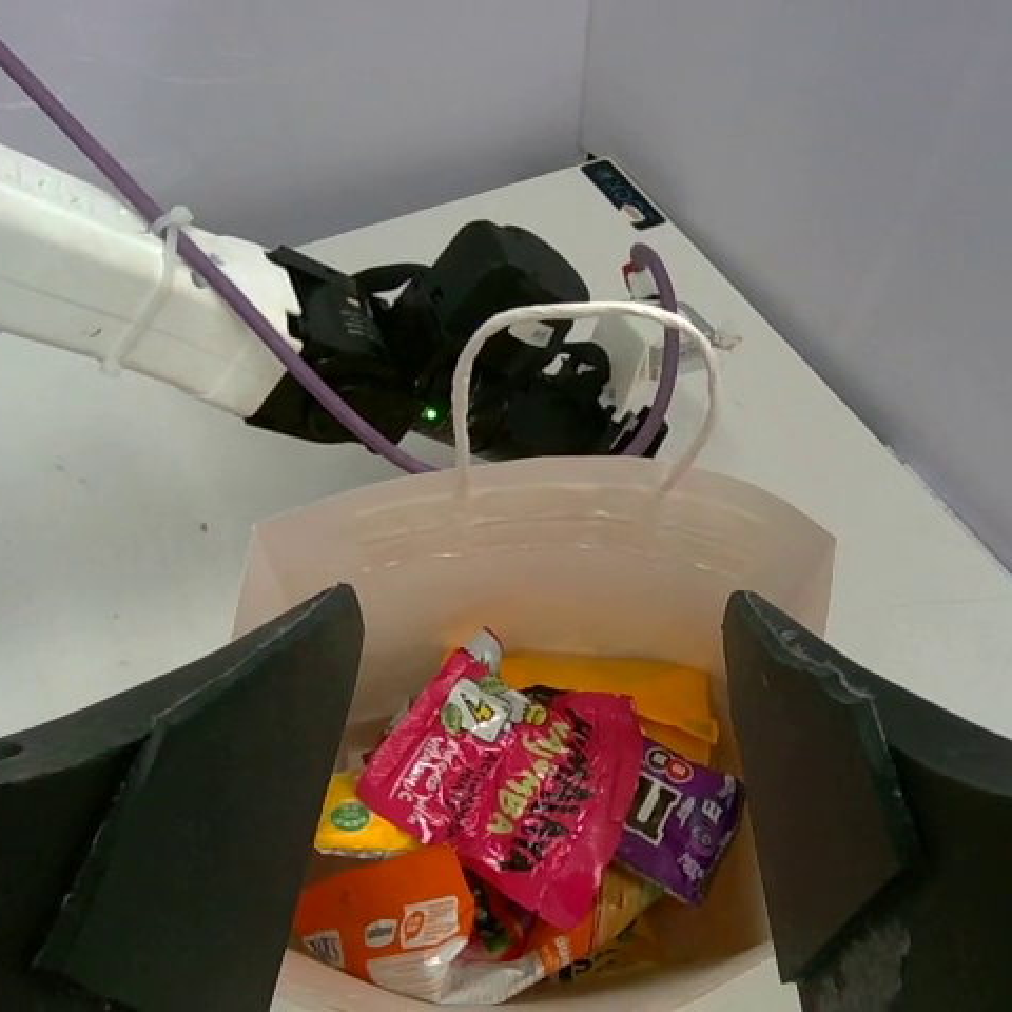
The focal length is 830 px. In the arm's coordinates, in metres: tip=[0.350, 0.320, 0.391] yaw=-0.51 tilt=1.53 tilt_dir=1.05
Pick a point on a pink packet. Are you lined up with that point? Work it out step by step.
Pink packet: at (513, 772)
Where the gripper would land, going straight down: (509, 873)
Gap right in the picture ≈ 0.000 m
Gap up in the picture ≈ 0.038 m
Picture right, in the arm's axes = (cos(yaw), sin(yaw)) = (cos(-0.51), sin(-0.51)) = (0.873, -0.488)
Picture up, in the arm's axes = (-sin(yaw), cos(yaw)) = (0.488, 0.873)
Move = gap right * picture right + gap up * picture up = 0.000 * (0.873, -0.488) + 0.038 * (0.488, 0.873) = (0.019, 0.033) m
Goal = tip + move = (0.350, 0.320) + (0.019, 0.033) = (0.369, 0.353) m
Distance to move = sqrt(0.019^2 + 0.033^2) = 0.038 m
Lined up (within 0.02 m)? 0.038 >= 0.02, so no
